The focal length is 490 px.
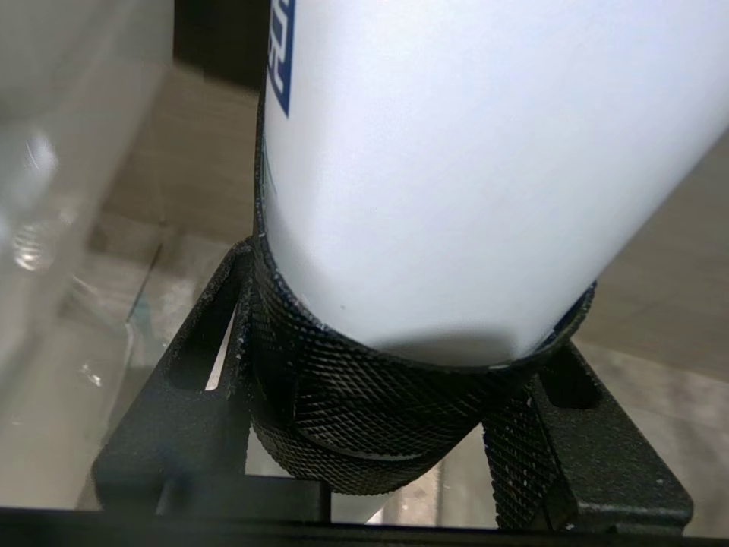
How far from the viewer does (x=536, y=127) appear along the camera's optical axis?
1.82 inches

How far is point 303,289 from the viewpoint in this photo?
2.72 inches

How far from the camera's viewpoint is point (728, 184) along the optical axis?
374 millimetres

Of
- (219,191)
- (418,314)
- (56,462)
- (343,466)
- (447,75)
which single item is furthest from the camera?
(219,191)

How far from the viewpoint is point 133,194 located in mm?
589

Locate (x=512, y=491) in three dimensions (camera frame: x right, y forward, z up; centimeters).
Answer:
(2.5, 8.7, -3.8)

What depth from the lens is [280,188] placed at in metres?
0.065

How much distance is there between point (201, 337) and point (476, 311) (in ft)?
0.167

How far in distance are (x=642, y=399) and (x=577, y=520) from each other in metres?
0.665

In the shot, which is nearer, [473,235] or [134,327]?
[473,235]

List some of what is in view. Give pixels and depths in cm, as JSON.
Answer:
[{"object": "white cylindrical bottle", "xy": [476, 153], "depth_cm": 4.8}]

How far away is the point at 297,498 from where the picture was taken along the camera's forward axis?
0.199 ft

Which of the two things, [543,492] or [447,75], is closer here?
[447,75]

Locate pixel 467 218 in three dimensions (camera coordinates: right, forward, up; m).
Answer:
(0.011, 0.053, 0.006)

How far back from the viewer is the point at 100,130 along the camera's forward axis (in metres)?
0.203

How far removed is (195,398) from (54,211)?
144 mm

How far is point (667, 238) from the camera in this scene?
423 millimetres

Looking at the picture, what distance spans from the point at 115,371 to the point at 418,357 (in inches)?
21.91
